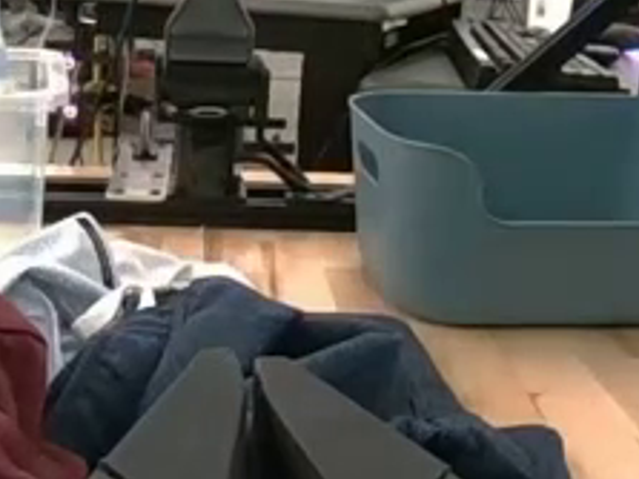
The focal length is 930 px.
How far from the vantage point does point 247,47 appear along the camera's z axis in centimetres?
72.6

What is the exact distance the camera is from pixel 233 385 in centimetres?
9.6

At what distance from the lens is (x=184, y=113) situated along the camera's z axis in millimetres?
739

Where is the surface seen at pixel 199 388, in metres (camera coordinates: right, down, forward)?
(-0.012, 0.015, 0.094)

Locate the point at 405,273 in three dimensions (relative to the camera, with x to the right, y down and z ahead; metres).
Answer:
(0.064, 0.027, 0.762)

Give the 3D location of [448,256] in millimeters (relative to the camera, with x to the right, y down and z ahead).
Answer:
(94, 13, 738)

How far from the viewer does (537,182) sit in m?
0.835

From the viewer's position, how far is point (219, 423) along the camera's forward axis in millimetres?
86

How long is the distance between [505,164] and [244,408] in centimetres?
75.8

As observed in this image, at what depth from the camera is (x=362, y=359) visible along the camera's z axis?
1.230 ft

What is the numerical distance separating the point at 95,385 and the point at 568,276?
18.59 inches

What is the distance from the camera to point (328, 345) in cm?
39.1

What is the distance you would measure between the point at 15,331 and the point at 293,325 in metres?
0.113

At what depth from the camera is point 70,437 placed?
0.368m

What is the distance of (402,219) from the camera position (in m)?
0.741
